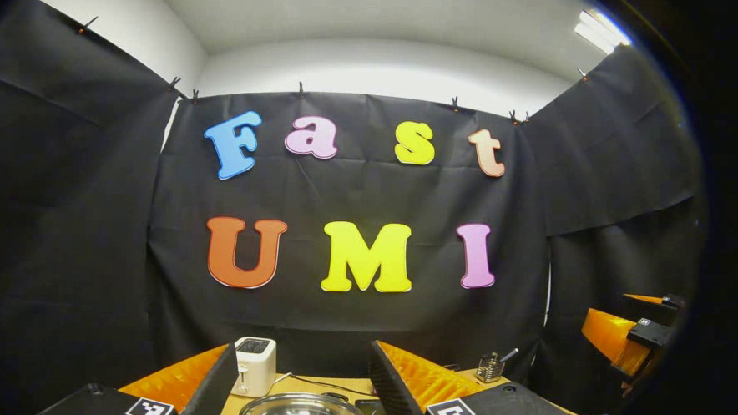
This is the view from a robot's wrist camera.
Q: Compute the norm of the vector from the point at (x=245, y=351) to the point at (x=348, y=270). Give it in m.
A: Estimated: 0.487 m.
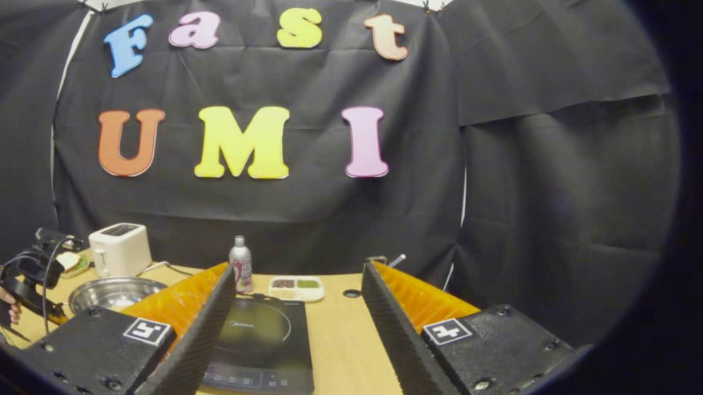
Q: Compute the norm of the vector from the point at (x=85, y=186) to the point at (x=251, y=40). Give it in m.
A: Estimated: 1.076 m.
